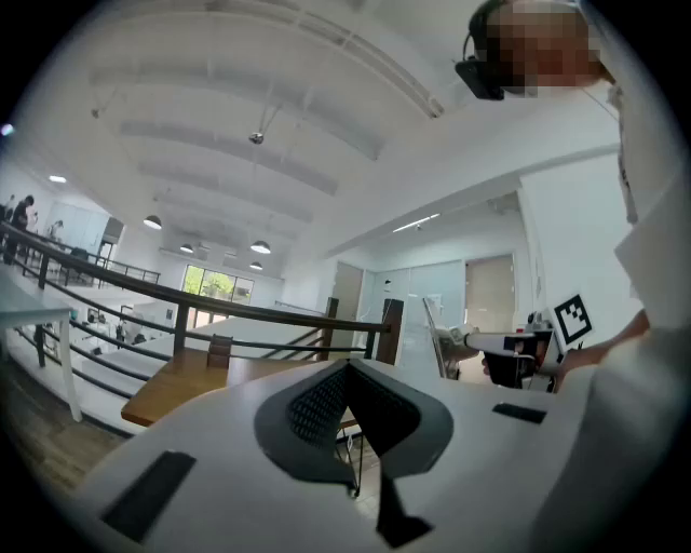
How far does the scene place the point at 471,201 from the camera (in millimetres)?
1197

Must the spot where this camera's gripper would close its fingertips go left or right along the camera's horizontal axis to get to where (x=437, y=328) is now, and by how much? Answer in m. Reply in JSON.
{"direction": "right", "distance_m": 0.147}

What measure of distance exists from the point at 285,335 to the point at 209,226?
560.3 centimetres

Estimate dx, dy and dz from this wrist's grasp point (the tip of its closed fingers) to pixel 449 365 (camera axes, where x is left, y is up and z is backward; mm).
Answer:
(-163, -92, -109)

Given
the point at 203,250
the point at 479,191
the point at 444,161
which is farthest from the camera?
the point at 203,250

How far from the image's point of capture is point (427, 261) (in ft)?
11.032

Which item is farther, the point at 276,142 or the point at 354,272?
the point at 354,272

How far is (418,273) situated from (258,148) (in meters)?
4.300

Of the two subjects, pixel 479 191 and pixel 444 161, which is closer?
pixel 479 191

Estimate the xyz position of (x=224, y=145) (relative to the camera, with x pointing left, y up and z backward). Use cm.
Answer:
(242.7, 264.6, -227.7)

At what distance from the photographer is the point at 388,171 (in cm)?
201.8

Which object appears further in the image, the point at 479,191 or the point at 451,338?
the point at 479,191

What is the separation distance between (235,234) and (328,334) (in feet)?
18.289

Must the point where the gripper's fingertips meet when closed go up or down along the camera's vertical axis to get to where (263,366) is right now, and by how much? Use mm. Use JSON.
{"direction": "down", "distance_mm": 415}

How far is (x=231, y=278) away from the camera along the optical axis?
6082 mm

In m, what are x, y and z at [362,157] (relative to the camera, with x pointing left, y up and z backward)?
(-0.319, 2.185, -2.574)

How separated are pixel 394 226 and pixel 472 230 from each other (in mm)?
2023

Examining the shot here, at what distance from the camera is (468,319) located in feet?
8.306

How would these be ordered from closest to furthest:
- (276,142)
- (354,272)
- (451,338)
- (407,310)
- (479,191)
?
(451,338) < (479,191) < (276,142) < (407,310) < (354,272)

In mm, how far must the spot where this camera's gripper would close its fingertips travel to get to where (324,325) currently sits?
1100

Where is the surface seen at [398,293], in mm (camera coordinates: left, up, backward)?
(-1328, -412, -3864)

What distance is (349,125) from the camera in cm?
201.1

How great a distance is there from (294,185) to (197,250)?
523.9 cm

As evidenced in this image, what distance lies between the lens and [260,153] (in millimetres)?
2608

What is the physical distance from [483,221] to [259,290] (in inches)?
302.80

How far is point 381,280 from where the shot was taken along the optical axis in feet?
14.526

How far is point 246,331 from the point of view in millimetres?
2126
